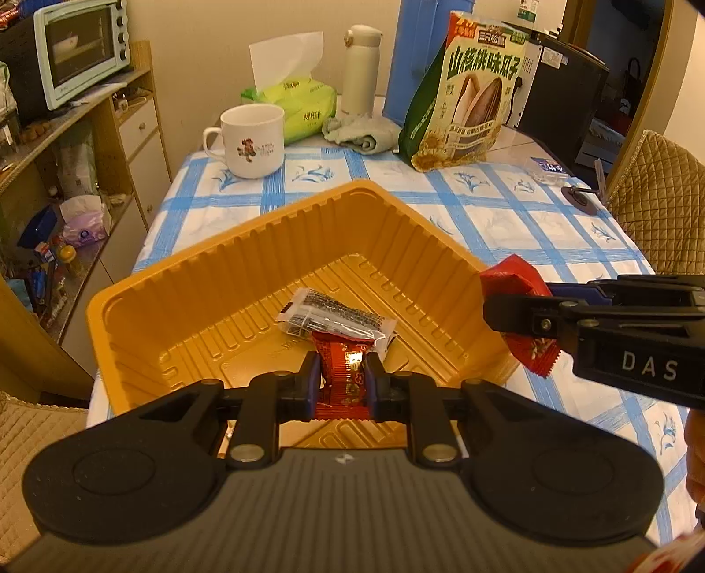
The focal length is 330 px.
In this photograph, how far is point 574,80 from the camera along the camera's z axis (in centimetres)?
68.3

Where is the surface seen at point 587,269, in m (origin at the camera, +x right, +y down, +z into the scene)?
(0.336, -0.012, 0.362)

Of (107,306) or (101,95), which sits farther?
(101,95)

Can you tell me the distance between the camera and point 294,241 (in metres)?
0.281

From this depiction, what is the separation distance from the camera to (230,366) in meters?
0.238

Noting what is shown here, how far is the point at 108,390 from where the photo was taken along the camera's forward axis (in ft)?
0.486

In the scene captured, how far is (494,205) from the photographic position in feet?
1.417

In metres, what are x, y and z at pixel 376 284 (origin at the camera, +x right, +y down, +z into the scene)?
(0.031, 0.006, 0.307)

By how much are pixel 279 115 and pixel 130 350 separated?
34.2 cm

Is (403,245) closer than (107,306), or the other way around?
(107,306)

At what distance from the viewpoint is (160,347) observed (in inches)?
9.17

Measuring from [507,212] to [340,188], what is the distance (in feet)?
0.897

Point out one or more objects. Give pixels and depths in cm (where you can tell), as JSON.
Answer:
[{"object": "green tissue pack", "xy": [290, 103]}, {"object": "sunflower-seed bag", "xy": [471, 92], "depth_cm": 39.2}, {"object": "clear-wrapped dark snack", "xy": [334, 315]}, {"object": "white mug", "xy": [253, 141], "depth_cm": 36.6}, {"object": "small red snack packet", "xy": [344, 375], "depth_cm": 14.1}, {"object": "white flask", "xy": [361, 71], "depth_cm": 54.2}]

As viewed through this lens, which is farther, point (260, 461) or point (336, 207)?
point (336, 207)

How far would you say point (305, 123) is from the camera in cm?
47.7

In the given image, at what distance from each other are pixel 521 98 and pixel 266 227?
94.2 cm

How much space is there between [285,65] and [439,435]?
53.0 centimetres

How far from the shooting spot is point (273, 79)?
43.6 cm
